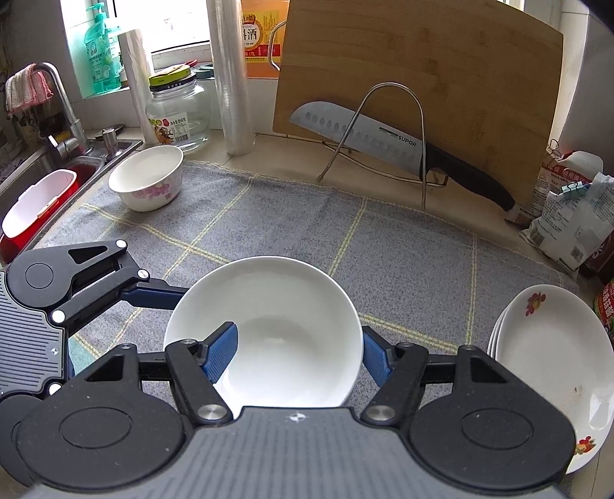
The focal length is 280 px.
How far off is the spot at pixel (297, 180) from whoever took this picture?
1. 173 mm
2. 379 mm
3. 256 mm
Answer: 2. 379 mm
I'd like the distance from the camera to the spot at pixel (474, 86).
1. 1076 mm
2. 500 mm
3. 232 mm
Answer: 3. 232 mm
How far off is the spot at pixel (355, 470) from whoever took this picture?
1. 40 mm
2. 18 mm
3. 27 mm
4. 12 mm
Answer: 1. 40 mm
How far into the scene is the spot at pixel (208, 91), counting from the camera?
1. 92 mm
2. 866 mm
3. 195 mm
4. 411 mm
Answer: 4. 411 mm
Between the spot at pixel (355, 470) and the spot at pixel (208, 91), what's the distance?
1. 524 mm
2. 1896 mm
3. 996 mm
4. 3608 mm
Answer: 1. 524 mm
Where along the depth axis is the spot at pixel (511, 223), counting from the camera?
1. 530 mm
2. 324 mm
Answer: 2. 324 mm
